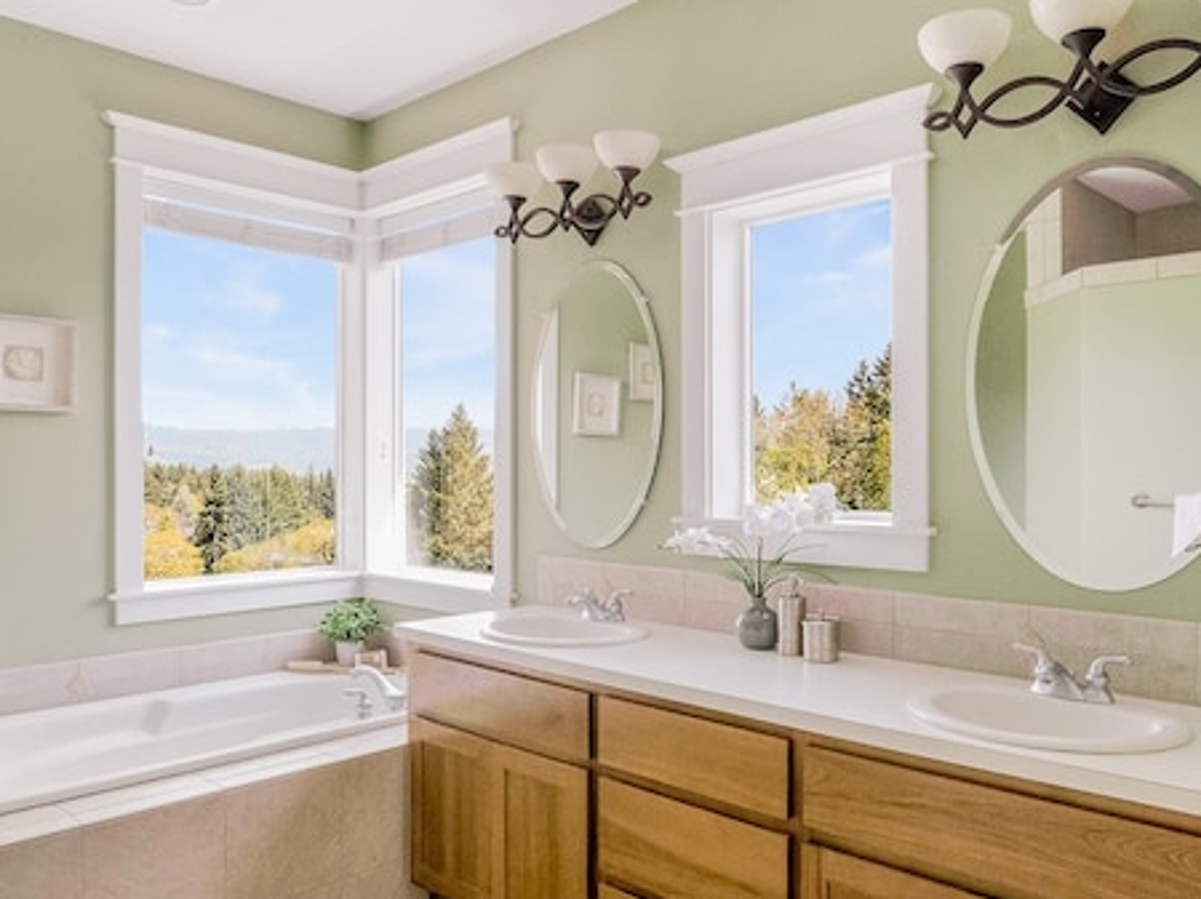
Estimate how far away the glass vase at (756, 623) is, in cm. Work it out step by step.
Edges: (757, 595), (757, 651)
Physical size ≈ 14.5 cm
Size in the image = 651 − 595 = 56 px
Focal length ≈ 940 px
Depth = focal length × physical size / size in the image = 940 × 14.5 / 56 = 243.4 cm
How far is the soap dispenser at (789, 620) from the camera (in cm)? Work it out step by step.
Edges: (789, 575), (789, 656)
Physical size ≈ 20.7 cm
Size in the image = 656 − 575 = 81 px
Depth = focal length × physical size / size in the image = 940 × 20.7 / 81 = 240.2 cm
